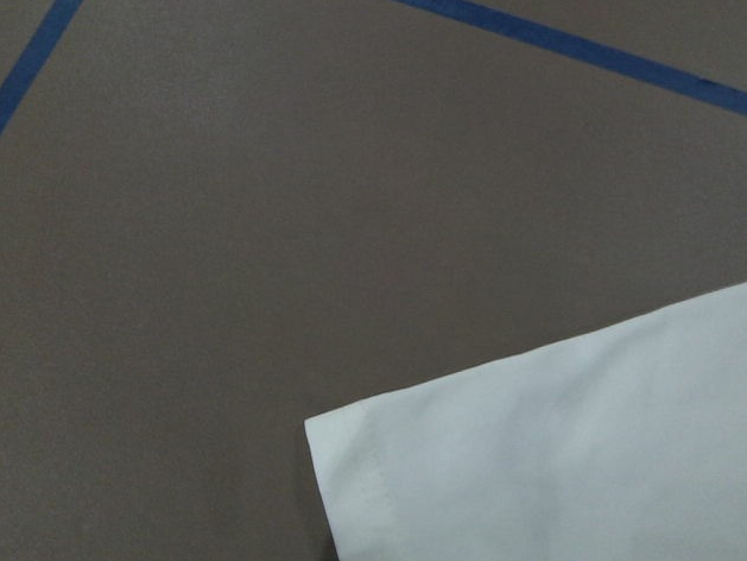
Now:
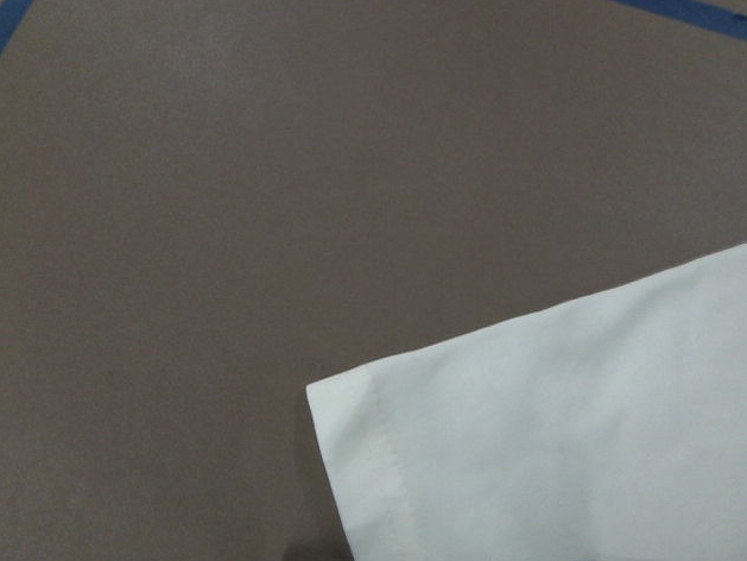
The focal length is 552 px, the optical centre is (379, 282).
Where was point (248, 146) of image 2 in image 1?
[254, 193]
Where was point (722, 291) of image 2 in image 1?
[687, 338]
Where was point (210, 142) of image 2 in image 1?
[218, 188]
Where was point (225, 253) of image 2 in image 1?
[230, 294]
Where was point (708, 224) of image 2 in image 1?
[675, 274]
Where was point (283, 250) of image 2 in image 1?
[285, 292]
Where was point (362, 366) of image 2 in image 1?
[357, 403]
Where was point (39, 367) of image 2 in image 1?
[54, 399]
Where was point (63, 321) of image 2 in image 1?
[77, 356]
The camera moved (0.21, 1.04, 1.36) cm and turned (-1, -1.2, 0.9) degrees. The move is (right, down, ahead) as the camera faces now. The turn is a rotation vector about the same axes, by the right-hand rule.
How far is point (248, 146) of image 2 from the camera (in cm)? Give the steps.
Same point in image 1: (254, 193)
Lens distortion: small
With the camera's turn undone = (254, 193) rotated by (1, 1.2, -0.9) degrees = (264, 185)
Disparity in y = 185 − 146 = 39 px
Pixels from centre = 185 − 282 = -97 px
Depth = (focal length × move down − pixels from centre × move ahead) / disparity = (552 × 1.04 − (-97) × 1.36) / 39 = (574.08 − (-131.92)) / 39 = 706 / 39 = 18.1 cm
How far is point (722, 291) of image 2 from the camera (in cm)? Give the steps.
Same point in image 1: (687, 338)
Lens distortion: small
With the camera's turn undone = (687, 338) rotated by (1, 1.2, -0.9) degrees = (703, 324)
Disparity in y = 324 − 291 = 33 px
Pixels from centre = 324 − 282 = 42 px
Depth = (focal length × move down − pixels from centre × move ahead) / disparity = (552 × 1.04 − 42 × 1.36) / 33 = (574.08 − 57.12) / 33 = 516.96 / 33 = 15.7 cm
